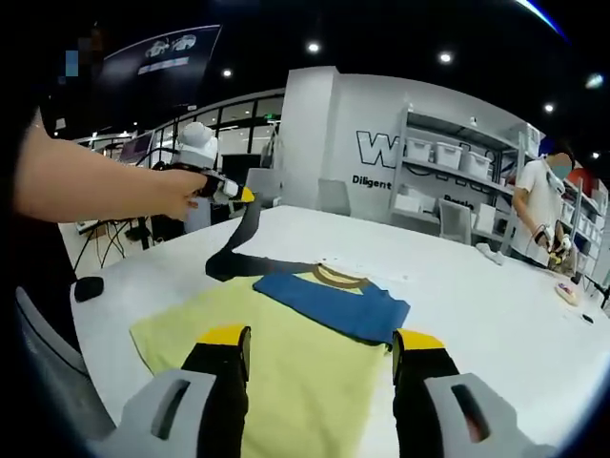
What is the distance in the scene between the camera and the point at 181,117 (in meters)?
3.822

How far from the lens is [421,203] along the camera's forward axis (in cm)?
197.3

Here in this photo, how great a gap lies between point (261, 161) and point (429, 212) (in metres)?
2.227

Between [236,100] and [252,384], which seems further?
[236,100]

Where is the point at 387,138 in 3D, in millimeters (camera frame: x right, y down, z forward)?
(919, -1319, 2296)

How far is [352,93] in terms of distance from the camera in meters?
2.244

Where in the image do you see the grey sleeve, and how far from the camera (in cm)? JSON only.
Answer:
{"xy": [228, 262], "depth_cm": 46.0}

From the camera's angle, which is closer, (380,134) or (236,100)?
(380,134)

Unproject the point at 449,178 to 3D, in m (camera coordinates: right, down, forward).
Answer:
(1.734, -0.794, 2.149)

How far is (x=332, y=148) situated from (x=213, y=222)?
1.809 m

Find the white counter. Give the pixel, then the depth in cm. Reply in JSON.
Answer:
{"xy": [477, 296], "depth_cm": 41.2}

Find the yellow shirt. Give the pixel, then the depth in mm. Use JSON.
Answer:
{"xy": [286, 367], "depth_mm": 218}

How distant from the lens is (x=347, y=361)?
0.237 metres

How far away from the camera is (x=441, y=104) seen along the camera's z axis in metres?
1.865

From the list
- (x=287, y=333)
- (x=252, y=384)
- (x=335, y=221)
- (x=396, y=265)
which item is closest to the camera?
(x=252, y=384)

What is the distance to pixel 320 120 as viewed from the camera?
2.276 meters

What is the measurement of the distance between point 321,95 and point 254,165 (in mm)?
1596

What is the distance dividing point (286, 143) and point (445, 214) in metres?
2.134

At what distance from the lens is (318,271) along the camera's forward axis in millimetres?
472

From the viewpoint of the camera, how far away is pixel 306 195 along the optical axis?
258.9 cm
